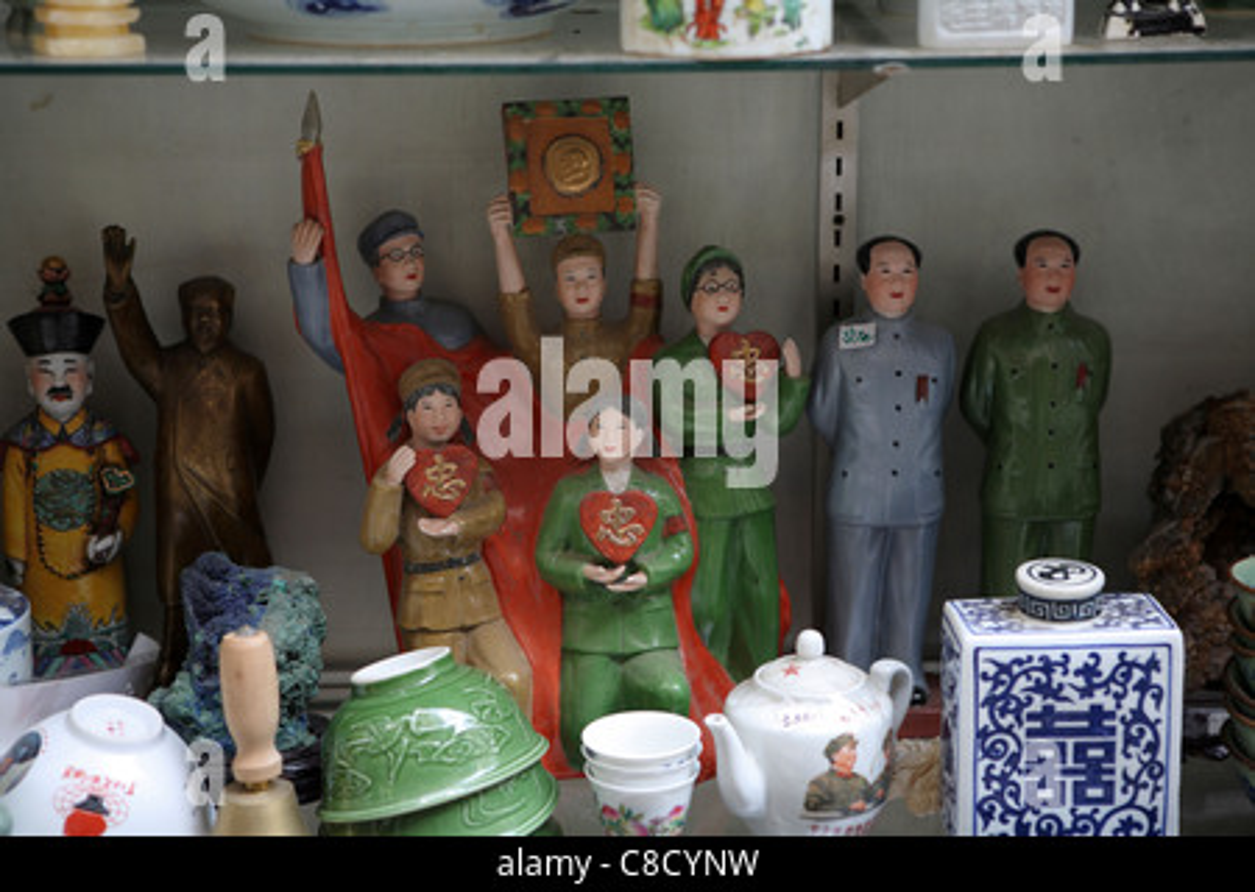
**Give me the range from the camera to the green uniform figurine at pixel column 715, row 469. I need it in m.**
1.791 metres

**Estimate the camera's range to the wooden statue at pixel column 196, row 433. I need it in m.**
1.809 metres

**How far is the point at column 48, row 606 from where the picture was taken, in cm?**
181.7 centimetres

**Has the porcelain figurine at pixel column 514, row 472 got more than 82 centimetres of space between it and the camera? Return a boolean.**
True

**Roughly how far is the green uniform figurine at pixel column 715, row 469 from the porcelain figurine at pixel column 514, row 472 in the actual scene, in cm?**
12.2 centimetres

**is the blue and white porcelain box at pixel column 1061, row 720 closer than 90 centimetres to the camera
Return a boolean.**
False

